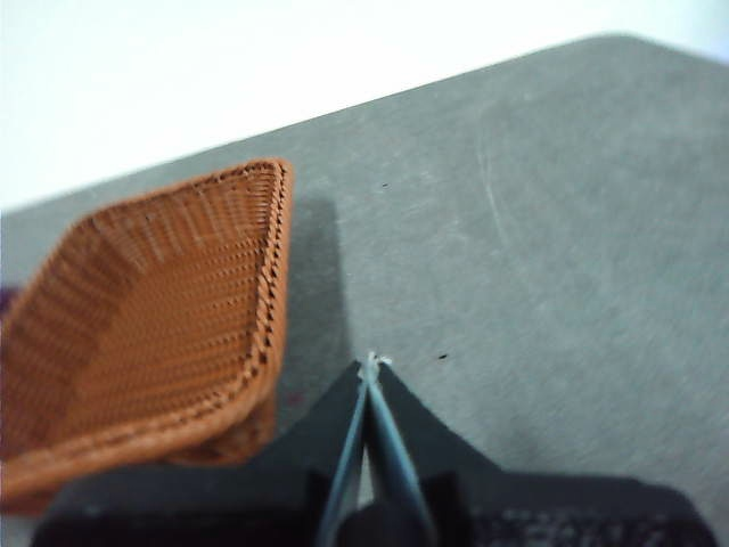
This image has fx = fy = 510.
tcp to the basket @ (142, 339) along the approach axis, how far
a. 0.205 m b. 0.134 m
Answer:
a
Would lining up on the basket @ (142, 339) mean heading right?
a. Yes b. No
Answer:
b
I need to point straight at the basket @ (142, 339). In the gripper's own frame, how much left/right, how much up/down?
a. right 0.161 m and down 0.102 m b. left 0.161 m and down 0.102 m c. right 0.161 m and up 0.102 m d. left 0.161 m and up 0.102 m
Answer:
b
